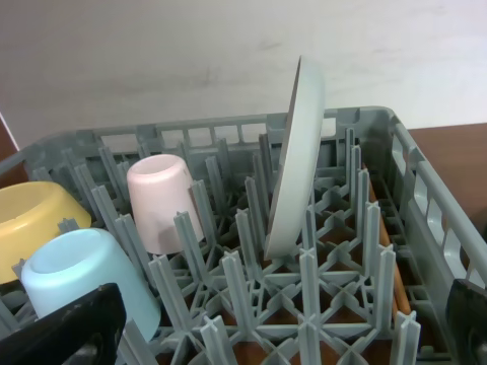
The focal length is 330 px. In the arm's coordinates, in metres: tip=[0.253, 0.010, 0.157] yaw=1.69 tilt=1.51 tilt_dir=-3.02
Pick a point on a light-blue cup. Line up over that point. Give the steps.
Light-blue cup: pixel (80, 262)
Going straight down, the gripper lands: below the image
Offset right in the image ≈ -0.138 m
Offset up in the image ≈ 0.091 m
Image right, in the arm's axes = (cos(yaw), sin(yaw)) = (cos(1.69), sin(1.69)) = (-0.119, 0.993)
Image up, in the arm's axes = (-sin(yaw), cos(yaw)) = (-0.993, -0.119)
Move = offset right × image right + offset up × image up = -0.138 × (-0.119, 0.993) + 0.091 × (-0.993, -0.119) = (-0.074, -0.148) m
Target = tip + move = (0.253, 0.010) + (-0.074, -0.148) = (0.179, -0.138) m
Distance to move = √((-0.074)² + (-0.148)²) = 0.165 m
Lined up to begin with (within 0.02 m)? 0.165 ≥ 0.02, so no
